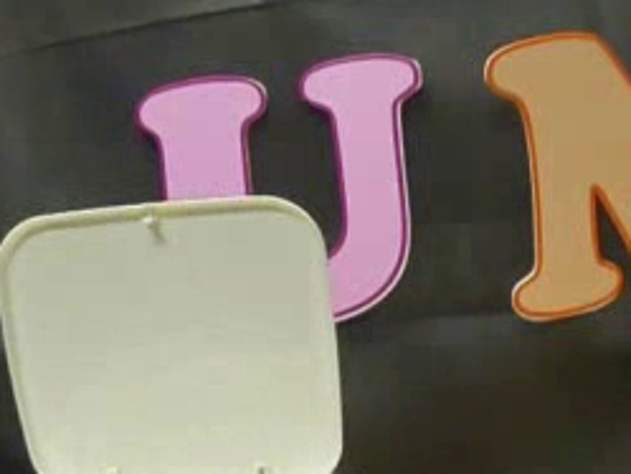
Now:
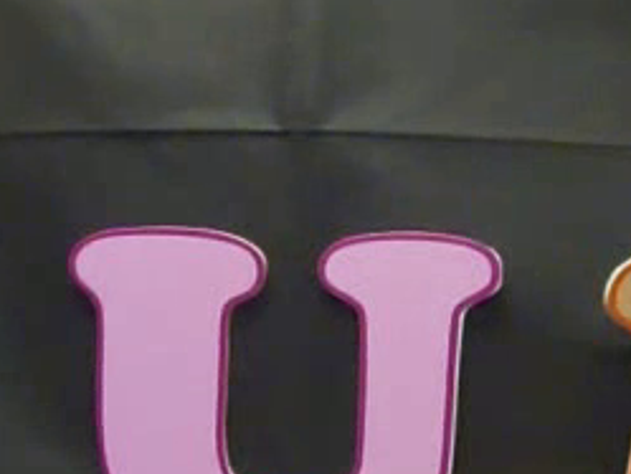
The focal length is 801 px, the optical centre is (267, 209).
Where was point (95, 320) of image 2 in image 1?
[157, 151]
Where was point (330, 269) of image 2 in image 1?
[308, 89]
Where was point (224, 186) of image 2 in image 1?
[230, 47]
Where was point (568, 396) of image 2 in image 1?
[495, 169]
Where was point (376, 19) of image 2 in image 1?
out of view
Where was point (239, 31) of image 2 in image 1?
out of view
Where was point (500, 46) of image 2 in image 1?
out of view
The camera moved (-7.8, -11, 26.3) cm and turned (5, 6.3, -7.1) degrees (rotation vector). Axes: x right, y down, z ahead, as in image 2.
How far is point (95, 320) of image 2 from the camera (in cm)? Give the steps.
Match in image 1: (157, 151)
Lens distortion: too large to triangulate
Depth ~ 59.0 cm
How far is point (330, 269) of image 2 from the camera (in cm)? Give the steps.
Match in image 1: (308, 89)
Lens distortion: too large to triangulate
Depth ~ 55.8 cm
